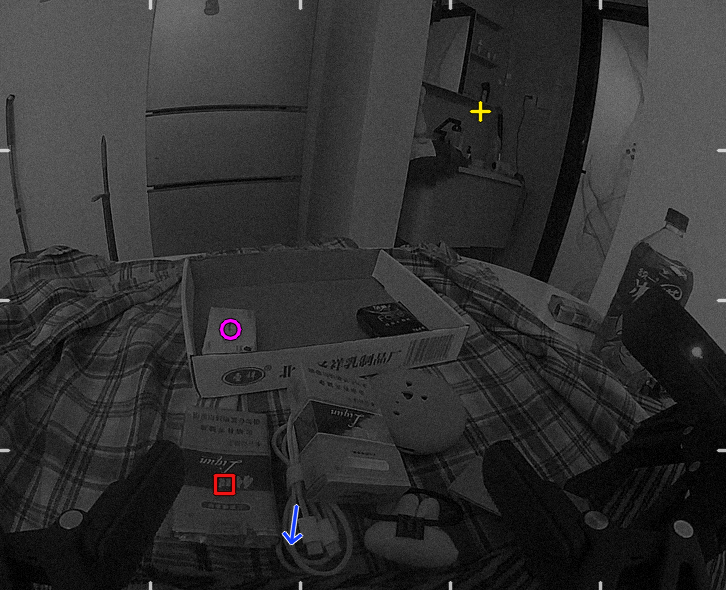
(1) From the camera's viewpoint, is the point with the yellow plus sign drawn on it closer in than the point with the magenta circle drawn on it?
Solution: no
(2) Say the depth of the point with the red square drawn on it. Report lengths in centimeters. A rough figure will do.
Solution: Estimated at 16cm.
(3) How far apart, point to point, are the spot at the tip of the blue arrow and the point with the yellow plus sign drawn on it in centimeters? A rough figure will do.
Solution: It comes to 236cm.
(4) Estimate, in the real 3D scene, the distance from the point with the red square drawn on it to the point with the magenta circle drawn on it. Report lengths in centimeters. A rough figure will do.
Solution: About 14cm, straight-line.
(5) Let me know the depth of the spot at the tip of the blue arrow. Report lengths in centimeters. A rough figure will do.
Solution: It's about 15cm away.
